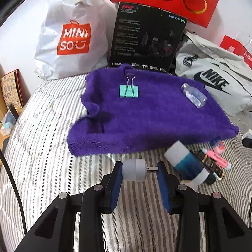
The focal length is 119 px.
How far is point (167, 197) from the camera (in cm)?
7.2
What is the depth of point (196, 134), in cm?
19.1
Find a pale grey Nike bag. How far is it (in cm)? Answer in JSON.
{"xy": [218, 77], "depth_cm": 29.1}
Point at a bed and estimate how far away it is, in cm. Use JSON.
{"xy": [44, 147], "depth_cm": 15.8}
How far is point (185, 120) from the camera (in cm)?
25.3
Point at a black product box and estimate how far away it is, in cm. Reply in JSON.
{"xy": [147, 39], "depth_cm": 27.3}
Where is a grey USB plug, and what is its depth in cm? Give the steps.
Location: (134, 170)
Opposite edges: (140, 158), (140, 181)
Size in pixels = 181 - 158 = 23 px
Actual size: about 2.2 cm
Depth = focal length * actual size / size in pixels = 119 * 2.2 / 23 = 11.4 cm
